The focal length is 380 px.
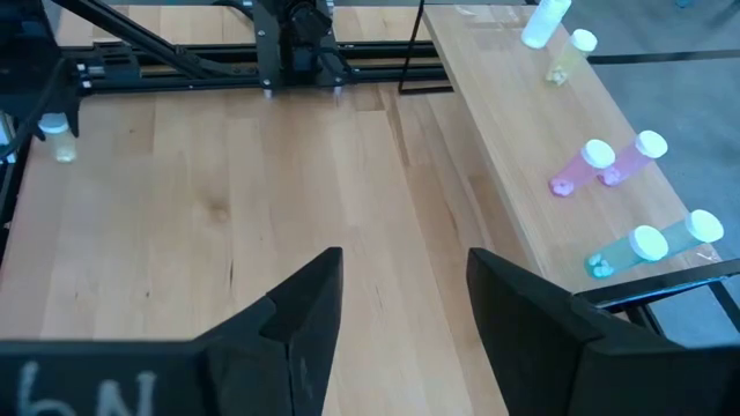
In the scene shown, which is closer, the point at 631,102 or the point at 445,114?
the point at 445,114

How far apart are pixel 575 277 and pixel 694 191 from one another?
200.7 cm

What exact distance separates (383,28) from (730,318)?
184.1 centimetres

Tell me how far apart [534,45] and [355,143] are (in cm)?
27.0

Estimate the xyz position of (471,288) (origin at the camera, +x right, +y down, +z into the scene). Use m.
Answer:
(0.028, 0.023, 0.103)

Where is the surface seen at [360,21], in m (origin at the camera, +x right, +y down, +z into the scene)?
(-0.018, -0.332, 0.675)

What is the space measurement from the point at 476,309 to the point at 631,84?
2573 mm

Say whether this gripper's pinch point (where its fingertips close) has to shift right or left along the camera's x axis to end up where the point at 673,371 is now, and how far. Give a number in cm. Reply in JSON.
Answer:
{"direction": "right", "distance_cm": 2.5}

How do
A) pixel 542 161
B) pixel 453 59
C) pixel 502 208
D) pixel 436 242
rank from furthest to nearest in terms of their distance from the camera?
1. pixel 502 208
2. pixel 436 242
3. pixel 453 59
4. pixel 542 161

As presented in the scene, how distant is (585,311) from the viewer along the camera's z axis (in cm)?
6.9

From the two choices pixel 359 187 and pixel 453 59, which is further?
pixel 359 187

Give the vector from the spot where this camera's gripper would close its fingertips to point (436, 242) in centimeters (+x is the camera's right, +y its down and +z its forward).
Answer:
(7.7, 3.1, 38.1)

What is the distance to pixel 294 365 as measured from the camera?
64 mm

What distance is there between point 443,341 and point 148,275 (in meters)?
0.343

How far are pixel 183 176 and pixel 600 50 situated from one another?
8.319 feet

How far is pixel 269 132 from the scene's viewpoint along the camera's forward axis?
0.534 meters

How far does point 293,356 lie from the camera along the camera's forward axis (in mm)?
63

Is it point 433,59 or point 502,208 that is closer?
point 502,208

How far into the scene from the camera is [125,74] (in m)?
0.514

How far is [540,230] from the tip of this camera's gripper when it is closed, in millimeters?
283

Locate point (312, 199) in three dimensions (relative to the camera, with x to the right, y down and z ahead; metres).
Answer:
(-0.075, -0.007, 0.493)

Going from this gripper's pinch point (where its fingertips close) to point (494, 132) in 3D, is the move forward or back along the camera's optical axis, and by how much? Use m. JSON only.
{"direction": "forward", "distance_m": 0.291}

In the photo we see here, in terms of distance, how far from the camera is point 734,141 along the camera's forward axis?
2.000 meters

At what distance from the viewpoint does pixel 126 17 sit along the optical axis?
454mm

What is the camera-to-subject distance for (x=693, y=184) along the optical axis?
1.805 m

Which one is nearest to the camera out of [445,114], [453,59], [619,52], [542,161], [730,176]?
[542,161]

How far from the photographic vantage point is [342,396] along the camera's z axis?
389 mm
